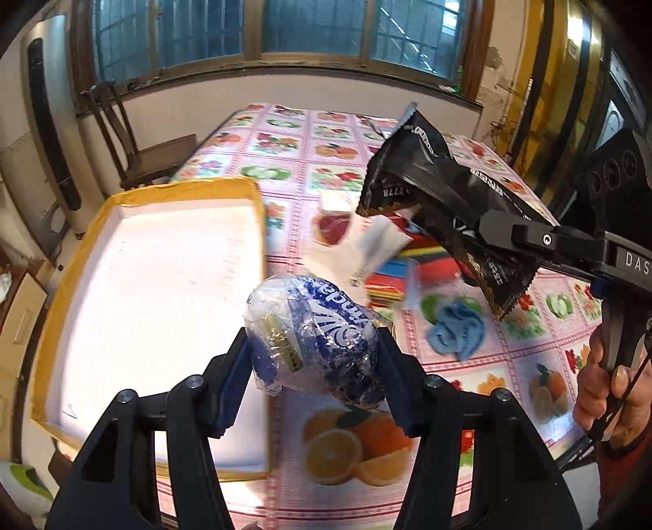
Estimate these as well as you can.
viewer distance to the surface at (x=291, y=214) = 34 centimetres.
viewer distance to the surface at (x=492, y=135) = 119 centimetres.
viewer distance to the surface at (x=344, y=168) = 43 centimetres.
